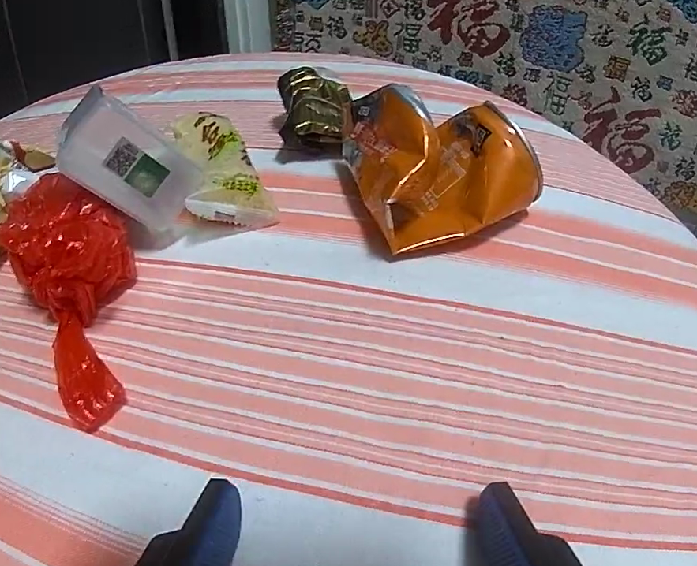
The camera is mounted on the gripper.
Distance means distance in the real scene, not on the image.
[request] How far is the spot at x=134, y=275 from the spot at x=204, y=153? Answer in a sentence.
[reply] The spot at x=204, y=153 lies at a distance from the spot at x=134, y=275 of about 0.072 metres.
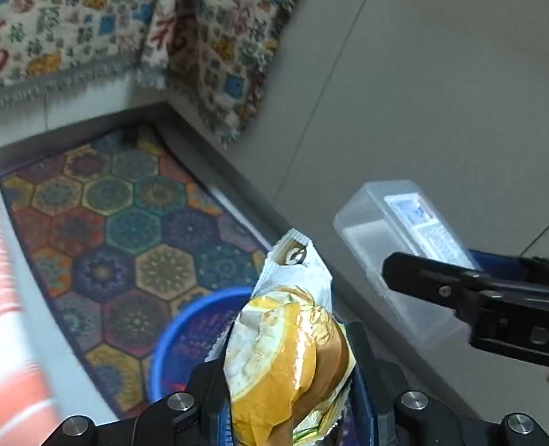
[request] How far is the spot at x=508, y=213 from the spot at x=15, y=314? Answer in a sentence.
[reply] The spot at x=15, y=314 lies at a distance from the spot at x=508, y=213 of about 0.546 metres.
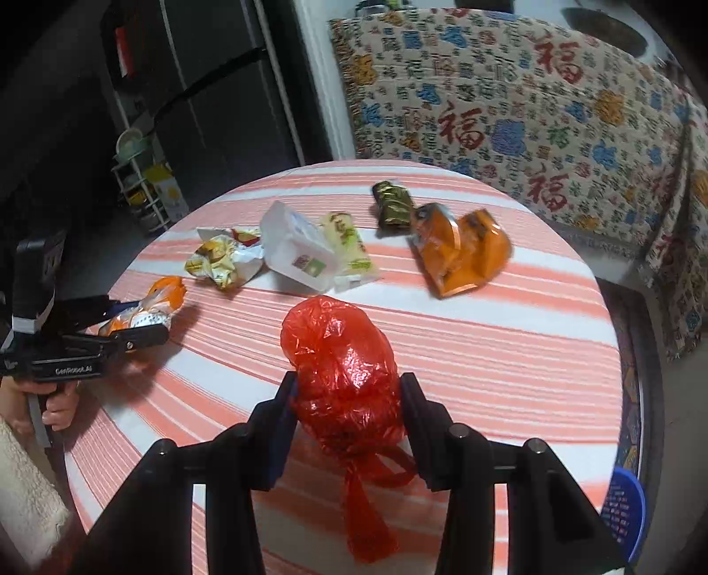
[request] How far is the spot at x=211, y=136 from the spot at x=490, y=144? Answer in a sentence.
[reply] The spot at x=490, y=144 lies at a distance from the spot at x=211, y=136 of about 0.978 metres.
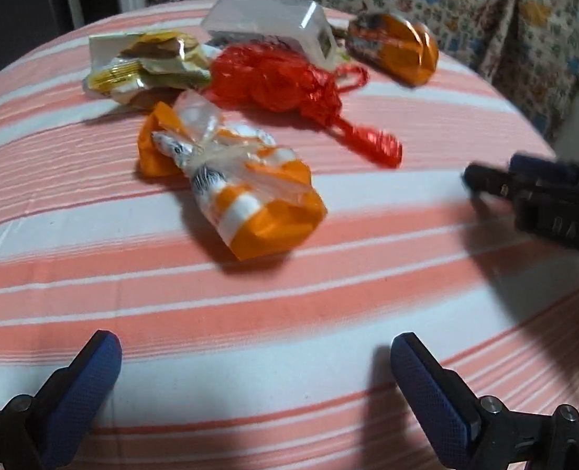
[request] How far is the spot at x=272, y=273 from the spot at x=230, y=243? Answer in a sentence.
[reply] The spot at x=230, y=243 lies at a distance from the spot at x=272, y=273 of about 0.028 metres.
